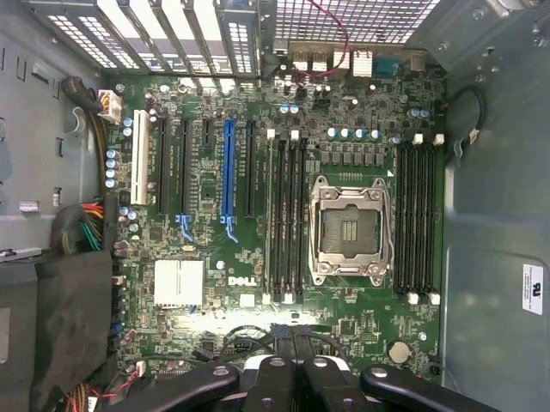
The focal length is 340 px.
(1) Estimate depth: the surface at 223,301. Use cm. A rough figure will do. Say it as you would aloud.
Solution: thirty-two centimetres
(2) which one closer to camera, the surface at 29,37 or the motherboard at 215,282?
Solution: the surface at 29,37
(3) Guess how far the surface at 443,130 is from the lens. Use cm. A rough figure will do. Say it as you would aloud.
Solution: thirty-three centimetres
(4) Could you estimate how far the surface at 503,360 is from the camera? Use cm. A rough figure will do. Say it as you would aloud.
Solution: twenty-four centimetres
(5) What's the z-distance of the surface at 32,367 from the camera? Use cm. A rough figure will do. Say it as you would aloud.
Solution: twenty centimetres
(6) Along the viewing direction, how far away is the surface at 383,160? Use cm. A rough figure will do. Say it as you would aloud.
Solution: thirty-three centimetres
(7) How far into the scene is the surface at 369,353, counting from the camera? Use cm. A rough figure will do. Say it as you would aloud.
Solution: thirty-three centimetres
